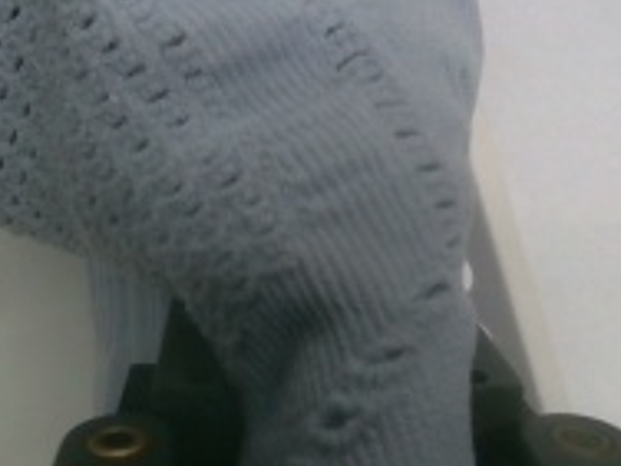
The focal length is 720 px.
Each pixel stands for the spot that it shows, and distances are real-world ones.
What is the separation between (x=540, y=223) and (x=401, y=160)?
177mm

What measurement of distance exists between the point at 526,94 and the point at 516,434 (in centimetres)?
19.1

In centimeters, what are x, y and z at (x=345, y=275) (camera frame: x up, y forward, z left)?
(-0.5, 7.6, -0.3)

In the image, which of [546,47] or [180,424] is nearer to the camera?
[180,424]

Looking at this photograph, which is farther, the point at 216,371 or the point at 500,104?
the point at 500,104

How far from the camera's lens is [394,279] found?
78 mm

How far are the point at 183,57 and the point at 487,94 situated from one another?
178mm

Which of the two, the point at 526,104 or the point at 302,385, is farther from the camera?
the point at 526,104

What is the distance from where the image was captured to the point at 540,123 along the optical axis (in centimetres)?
25.0

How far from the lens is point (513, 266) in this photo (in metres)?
0.242

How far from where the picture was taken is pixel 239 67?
84mm

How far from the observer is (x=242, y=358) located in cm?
7.9

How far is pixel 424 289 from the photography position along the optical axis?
0.079 meters

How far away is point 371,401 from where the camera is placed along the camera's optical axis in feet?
0.241

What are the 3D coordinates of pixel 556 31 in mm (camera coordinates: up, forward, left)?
(67, 256, -82)

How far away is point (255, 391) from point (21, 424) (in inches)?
4.97

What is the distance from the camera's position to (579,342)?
9.76 inches

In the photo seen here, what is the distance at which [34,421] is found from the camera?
0.589ft

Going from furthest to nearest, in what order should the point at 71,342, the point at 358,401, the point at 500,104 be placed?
the point at 500,104
the point at 71,342
the point at 358,401

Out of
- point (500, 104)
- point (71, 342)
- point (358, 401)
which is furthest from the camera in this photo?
point (500, 104)

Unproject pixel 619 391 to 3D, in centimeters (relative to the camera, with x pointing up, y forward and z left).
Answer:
(-5.4, 25.2, -10.4)

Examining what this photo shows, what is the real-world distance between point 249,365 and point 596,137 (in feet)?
0.695
